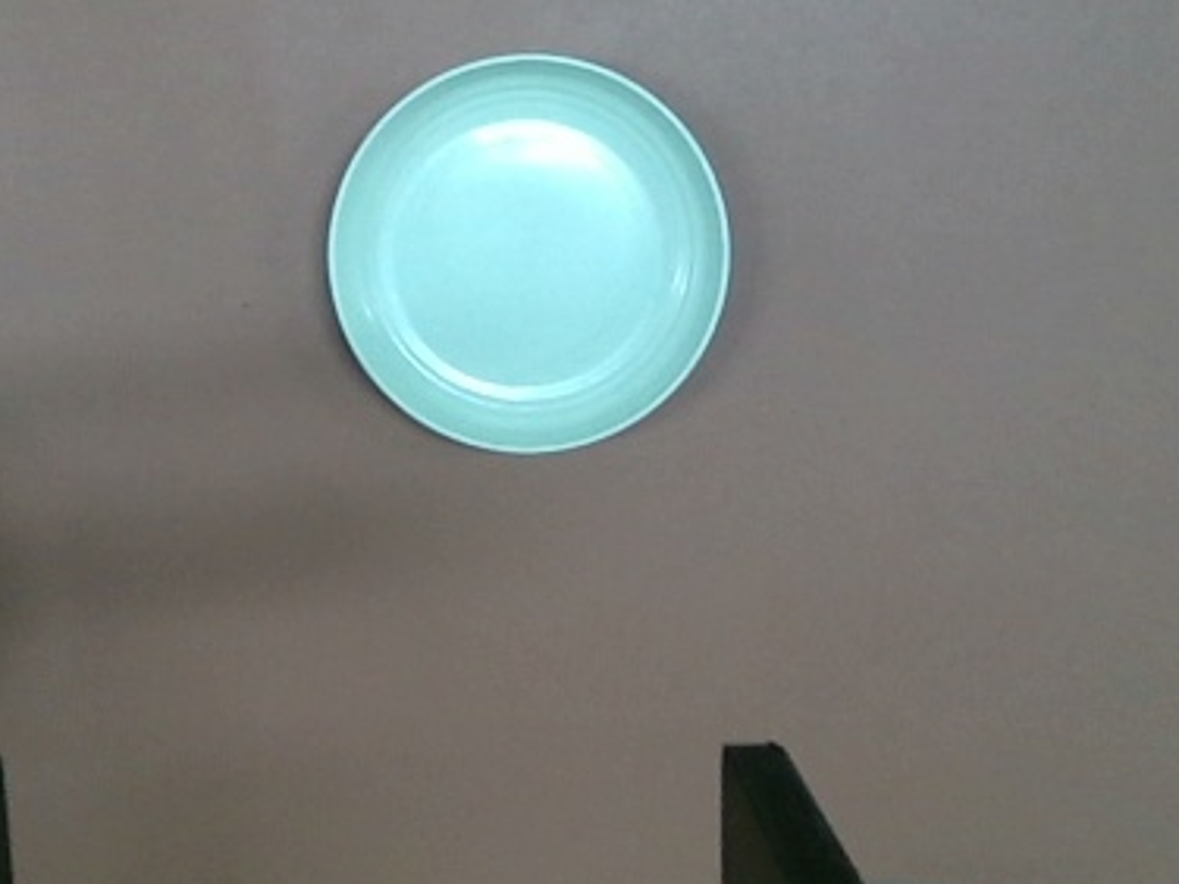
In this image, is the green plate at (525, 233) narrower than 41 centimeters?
Yes
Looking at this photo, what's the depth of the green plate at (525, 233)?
61.2 centimeters
